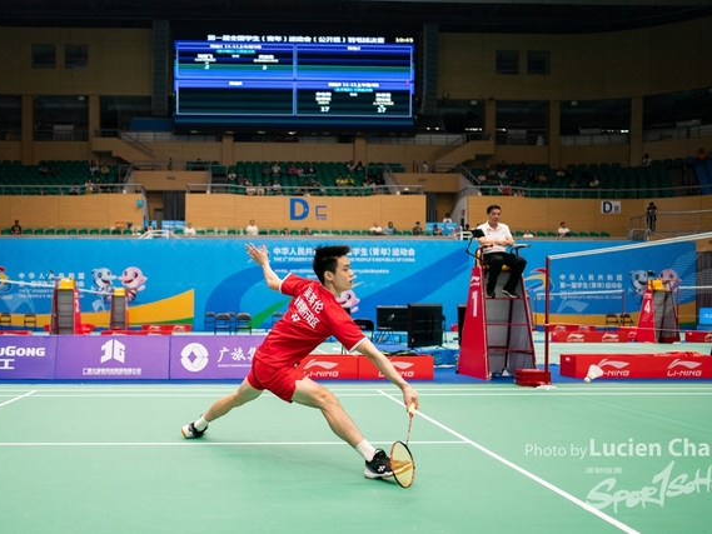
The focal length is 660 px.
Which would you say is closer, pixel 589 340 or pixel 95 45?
pixel 589 340

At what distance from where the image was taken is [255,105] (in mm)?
35794

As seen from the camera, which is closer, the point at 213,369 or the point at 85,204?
the point at 213,369

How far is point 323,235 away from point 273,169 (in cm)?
917

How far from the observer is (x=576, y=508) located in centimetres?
489

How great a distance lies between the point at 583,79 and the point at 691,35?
6.18m

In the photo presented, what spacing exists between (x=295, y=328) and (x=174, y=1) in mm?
38643

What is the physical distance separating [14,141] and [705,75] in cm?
4115

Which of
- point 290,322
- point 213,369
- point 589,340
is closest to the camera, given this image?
point 290,322

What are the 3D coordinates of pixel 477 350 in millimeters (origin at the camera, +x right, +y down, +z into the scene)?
(2483, 1717, 13511)

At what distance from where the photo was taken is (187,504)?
194 inches

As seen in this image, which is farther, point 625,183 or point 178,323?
point 625,183

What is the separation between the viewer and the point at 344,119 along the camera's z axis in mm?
36401

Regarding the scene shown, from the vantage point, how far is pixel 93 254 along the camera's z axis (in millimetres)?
28426

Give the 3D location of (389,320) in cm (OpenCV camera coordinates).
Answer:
(107, 170, 2084)

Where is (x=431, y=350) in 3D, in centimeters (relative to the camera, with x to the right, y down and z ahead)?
(193, 216, 1698)

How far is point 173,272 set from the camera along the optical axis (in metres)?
28.5

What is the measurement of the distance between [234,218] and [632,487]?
2923 centimetres

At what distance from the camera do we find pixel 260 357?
6049 millimetres

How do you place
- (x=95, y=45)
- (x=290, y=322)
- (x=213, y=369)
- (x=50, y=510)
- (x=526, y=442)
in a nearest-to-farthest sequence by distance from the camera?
1. (x=50, y=510)
2. (x=290, y=322)
3. (x=526, y=442)
4. (x=213, y=369)
5. (x=95, y=45)

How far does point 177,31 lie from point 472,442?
112ft

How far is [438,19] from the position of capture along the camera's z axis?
4131 cm

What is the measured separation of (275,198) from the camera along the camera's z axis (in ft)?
109
